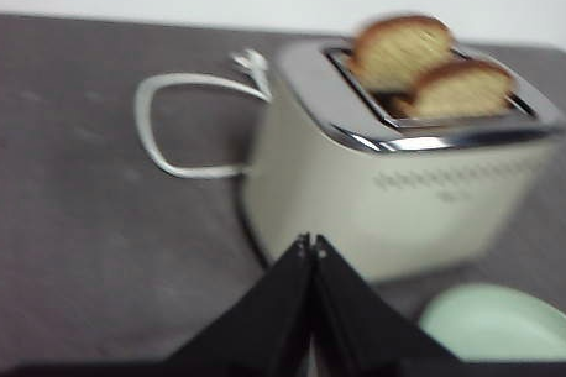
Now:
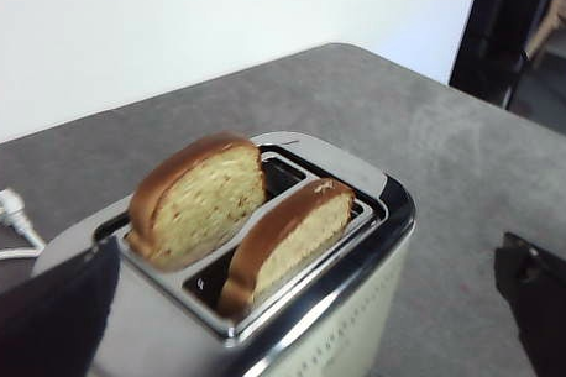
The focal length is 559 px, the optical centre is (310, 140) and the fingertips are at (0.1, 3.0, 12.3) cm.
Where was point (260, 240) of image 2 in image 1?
[431, 72]
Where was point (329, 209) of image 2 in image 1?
[490, 82]
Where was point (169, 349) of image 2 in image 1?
[348, 113]
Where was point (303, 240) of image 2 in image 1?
[463, 96]
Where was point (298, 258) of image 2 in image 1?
[453, 110]
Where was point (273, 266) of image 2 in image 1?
[433, 98]
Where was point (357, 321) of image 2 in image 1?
[481, 183]
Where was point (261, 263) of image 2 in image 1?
[424, 85]
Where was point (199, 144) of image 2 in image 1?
[411, 14]
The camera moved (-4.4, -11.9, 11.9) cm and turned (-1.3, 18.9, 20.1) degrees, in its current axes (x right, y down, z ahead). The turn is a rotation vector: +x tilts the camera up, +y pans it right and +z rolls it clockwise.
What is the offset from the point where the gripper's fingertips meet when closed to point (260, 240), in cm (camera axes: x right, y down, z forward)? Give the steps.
In image 1: (431, 72)
Lens distortion: small
With the camera's turn undone = (431, 72) rotated by (1.3, -18.9, -20.1) degrees = (215, 55)
Parallax in y = 55 − 240 = -185 px
Pixels from centre = 55 − 140 = -85 px
Depth = (focal length × move down − pixels from centre × move ahead) ÷ parallax = (559 × (-11.9) − (-85) × 11.9) ÷ (-185) = (-6652.1 − (-1011.5)) ÷ (-185) = -5640.6 ÷ (-185) = 30.5 cm
Right of the camera = (x − centre x) × depth ÷ focal length = (260 − 310) × 30.5 ÷ 559 = -2.7 cm
Down from the camera = (y − centre y) × depth ÷ focal length = (240 − 140) × 30.5 ÷ 559 = 5.5 cm
Offset = (right, down, depth) − fingertips = (-2.7, 5.5, 30.5) − (0.1, 3.0, 12.3) = (-2.8, 2.5, 18.2) cm
Is that point where the fingertips would close? no
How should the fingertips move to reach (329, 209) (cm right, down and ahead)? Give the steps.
In image 1: (490, 82)
Lens distortion: small
With the camera's turn undone = (490, 82) rotated by (1.3, -18.9, -20.1) degrees = (272, 47)
Parallax in y = 47 − 209 = -162 px
Pixels from centre = 47 − 140 = -93 px
Depth = (focal length × move down − pixels from centre × move ahead) ÷ parallax = (559 × (-11.9) − (-93) × 11.9) ÷ (-162) = (-6652.1 − (-1106.7)) ÷ (-162) = -5545.4 ÷ (-162) = 34.2 cm
Right of the camera = (x − centre x) × depth ÷ focal length = (329 − 310) × 34.2 ÷ 559 = 1.2 cm
Down from the camera = (y − centre y) × depth ÷ focal length = (209 − 140) × 34.2 ÷ 559 = 4.2 cm
Offset = (right, down, depth) − fingertips = (1.2, 4.2, 34.2) − (0.1, 3.0, 12.3) = (1.1, 1.2, 21.9) cm
Is that point where the fingertips would close? no
